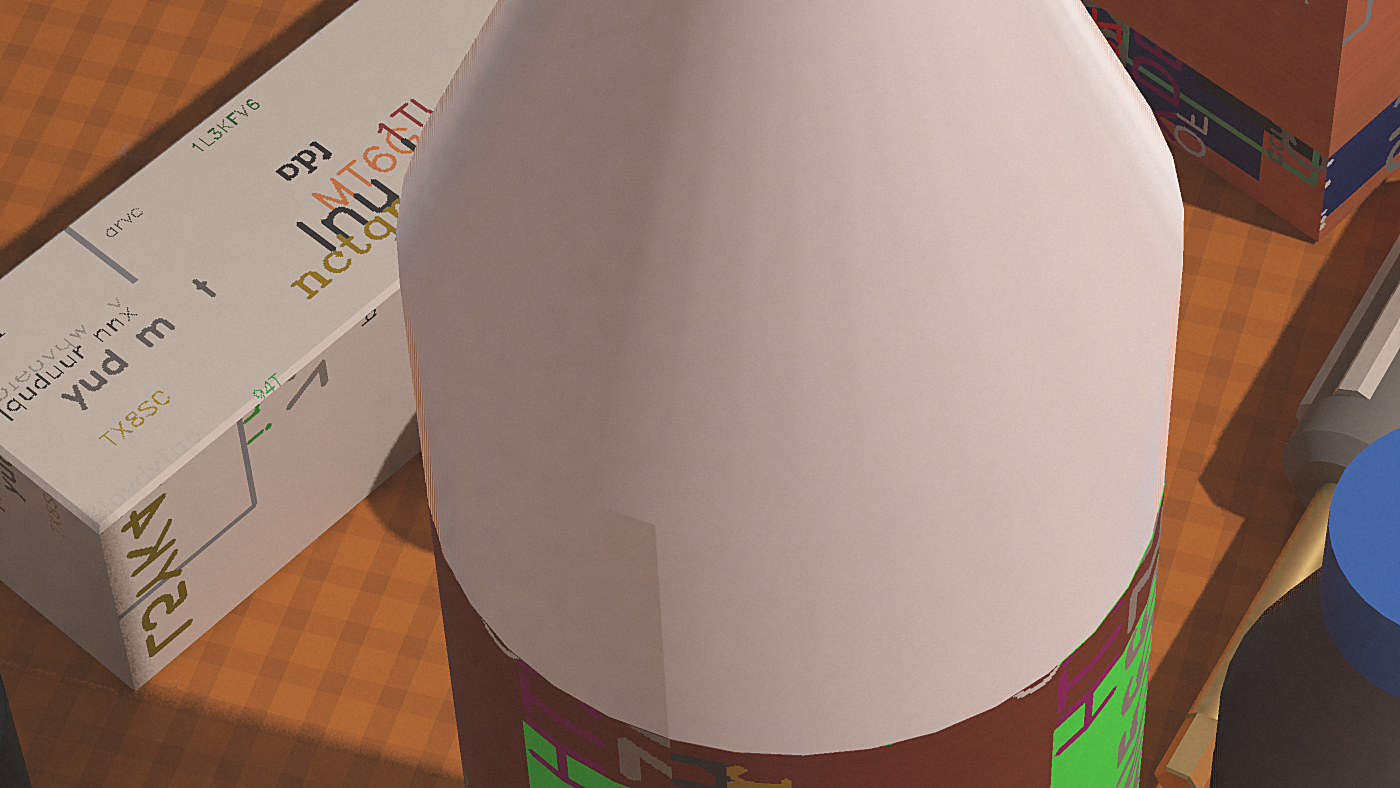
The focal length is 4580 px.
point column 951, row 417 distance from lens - 41.6 cm
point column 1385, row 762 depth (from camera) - 49.8 cm
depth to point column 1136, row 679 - 48.0 cm
